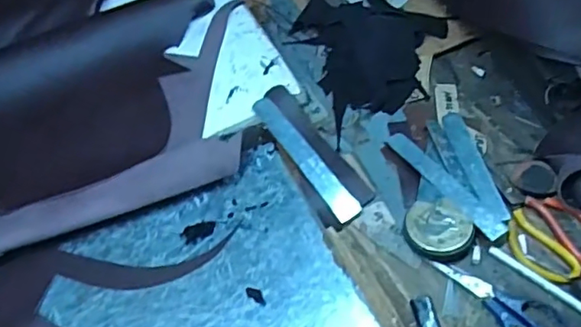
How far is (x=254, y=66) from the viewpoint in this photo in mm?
769

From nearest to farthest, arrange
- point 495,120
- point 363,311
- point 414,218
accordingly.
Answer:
point 363,311 < point 414,218 < point 495,120

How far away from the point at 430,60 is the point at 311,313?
1.333 ft

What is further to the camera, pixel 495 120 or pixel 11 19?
pixel 11 19

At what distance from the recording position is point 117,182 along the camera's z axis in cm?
66.2

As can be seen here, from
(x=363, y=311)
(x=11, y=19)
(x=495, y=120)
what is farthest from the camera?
(x=11, y=19)

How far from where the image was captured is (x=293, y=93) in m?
0.728

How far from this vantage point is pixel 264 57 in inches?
30.49

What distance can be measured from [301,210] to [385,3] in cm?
39.5

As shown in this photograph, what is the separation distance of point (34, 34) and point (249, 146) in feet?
1.175

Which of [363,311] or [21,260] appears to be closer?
[363,311]

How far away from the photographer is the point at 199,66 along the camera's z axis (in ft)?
2.537

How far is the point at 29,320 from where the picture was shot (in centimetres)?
61.0

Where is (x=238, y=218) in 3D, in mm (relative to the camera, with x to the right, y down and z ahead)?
(-59, 64, 657)

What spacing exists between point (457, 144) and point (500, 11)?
0.203 metres

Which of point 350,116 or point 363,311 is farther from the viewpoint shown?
point 350,116

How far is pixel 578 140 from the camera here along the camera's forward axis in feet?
2.264

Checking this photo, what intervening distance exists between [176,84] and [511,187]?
44.5 centimetres

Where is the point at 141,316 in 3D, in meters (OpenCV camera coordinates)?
(-0.157, 0.162, 0.603)

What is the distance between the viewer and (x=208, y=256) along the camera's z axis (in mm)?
636

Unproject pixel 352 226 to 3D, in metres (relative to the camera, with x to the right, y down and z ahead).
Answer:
(0.073, 0.074, 0.652)

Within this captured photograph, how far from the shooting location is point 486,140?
0.699m

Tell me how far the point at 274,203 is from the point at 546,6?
1.383ft
